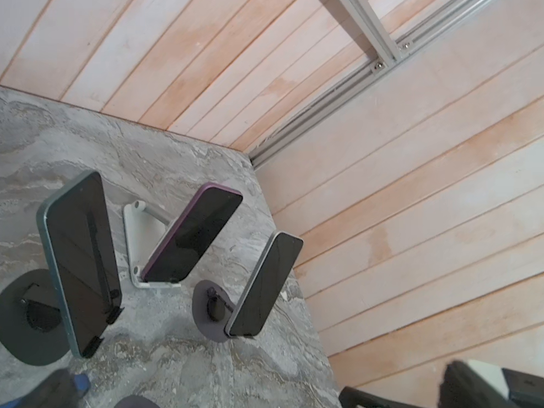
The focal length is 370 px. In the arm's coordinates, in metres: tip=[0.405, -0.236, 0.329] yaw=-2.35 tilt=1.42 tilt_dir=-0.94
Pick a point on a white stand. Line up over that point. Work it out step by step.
White stand: at (145, 221)
Going straight down, the gripper lands: below the picture
Gap right in the picture ≈ 0.096 m
Gap up in the picture ≈ 0.321 m
Picture right, in the arm's axes = (cos(yaw), sin(yaw)) = (cos(-2.35), sin(-2.35)) = (-0.703, -0.711)
Picture up, in the arm's axes = (-sin(yaw), cos(yaw)) = (0.711, -0.703)
Move = gap right × picture right + gap up × picture up = 0.096 × (-0.703, -0.711) + 0.321 × (0.711, -0.703) = (0.161, -0.294) m
Target = tip + move = (0.405, -0.236) + (0.161, -0.294) = (0.566, -0.530) m
Distance to move = √(0.161² + (-0.294)²) = 0.335 m
Already lined up (within 0.02 m)? 0.335 ≥ 0.02, so no
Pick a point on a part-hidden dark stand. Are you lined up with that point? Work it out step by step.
Part-hidden dark stand: at (27, 320)
Going straight down, the gripper lands: below the picture
Gap right in the picture ≈ 0.016 m
Gap up in the picture ≈ 0.153 m
Picture right, in the arm's axes = (cos(yaw), sin(yaw)) = (cos(-2.35), sin(-2.35)) = (-0.703, -0.711)
Picture up, in the arm's axes = (-sin(yaw), cos(yaw)) = (0.711, -0.703)
Move = gap right × picture right + gap up × picture up = 0.016 × (-0.703, -0.711) + 0.153 × (0.711, -0.703) = (0.098, -0.119) m
Target = tip + move = (0.405, -0.236) + (0.098, -0.119) = (0.503, -0.355) m
Distance to move = √(0.098² + (-0.119)²) = 0.154 m
Lined up (within 0.02 m)? 0.154 ≥ 0.02, so no
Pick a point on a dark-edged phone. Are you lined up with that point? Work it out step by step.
Dark-edged phone: at (189, 237)
Going straight down, the gripper lands: below the picture
Gap right in the picture ≈ 0.123 m
Gap up in the picture ≈ 0.266 m
Picture right, in the arm's axes = (cos(yaw), sin(yaw)) = (cos(-2.35), sin(-2.35)) = (-0.703, -0.711)
Picture up, in the arm's axes = (-sin(yaw), cos(yaw)) = (0.711, -0.703)
Move = gap right × picture right + gap up × picture up = 0.123 × (-0.703, -0.711) + 0.266 × (0.711, -0.703) = (0.103, -0.274) m
Target = tip + move = (0.405, -0.236) + (0.103, -0.274) = (0.508, -0.510) m
Distance to move = √(0.103² + (-0.274)²) = 0.293 m
Lined up (within 0.02 m)? 0.293 ≥ 0.02, so no
